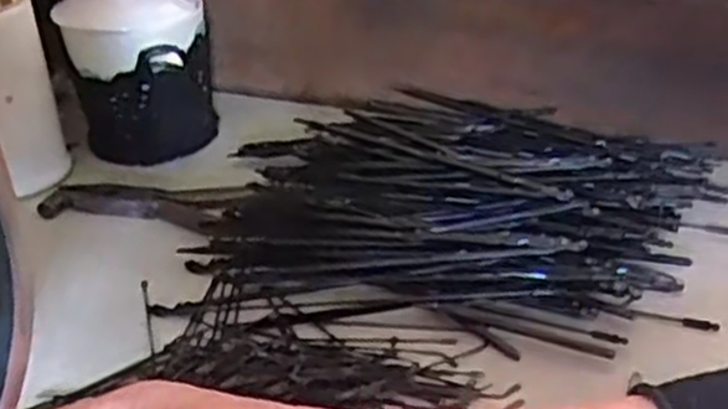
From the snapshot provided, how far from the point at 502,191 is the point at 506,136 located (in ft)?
0.22

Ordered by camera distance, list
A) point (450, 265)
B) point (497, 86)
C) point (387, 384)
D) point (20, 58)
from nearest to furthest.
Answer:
1. point (387, 384)
2. point (450, 265)
3. point (20, 58)
4. point (497, 86)

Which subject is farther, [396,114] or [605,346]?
[396,114]

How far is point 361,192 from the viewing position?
1.740 feet

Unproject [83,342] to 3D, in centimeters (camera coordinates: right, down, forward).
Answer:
(-13.7, 6.7, 47.1)

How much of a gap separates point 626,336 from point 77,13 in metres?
0.38

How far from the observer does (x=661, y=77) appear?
59.6 cm

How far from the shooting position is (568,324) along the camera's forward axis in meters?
0.44

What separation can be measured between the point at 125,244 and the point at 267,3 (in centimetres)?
22.1

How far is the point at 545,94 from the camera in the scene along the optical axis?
0.63 meters

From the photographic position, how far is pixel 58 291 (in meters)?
0.51

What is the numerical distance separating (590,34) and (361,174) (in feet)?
0.60

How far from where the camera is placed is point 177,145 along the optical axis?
0.61 meters

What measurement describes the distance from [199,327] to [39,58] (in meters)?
0.22

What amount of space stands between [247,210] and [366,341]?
127 mm

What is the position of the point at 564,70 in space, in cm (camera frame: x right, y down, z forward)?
(13.4, -9.0, 61.6)

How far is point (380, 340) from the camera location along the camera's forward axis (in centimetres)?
44.9

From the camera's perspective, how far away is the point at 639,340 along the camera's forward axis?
43.4 centimetres

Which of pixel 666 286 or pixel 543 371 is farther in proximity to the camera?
pixel 666 286

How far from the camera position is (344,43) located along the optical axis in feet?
2.18

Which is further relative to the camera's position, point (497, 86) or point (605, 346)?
point (497, 86)

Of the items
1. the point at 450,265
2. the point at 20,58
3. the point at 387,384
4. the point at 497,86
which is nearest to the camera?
the point at 387,384

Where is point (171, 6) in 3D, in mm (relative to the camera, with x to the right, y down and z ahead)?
(-122, -126, 598)
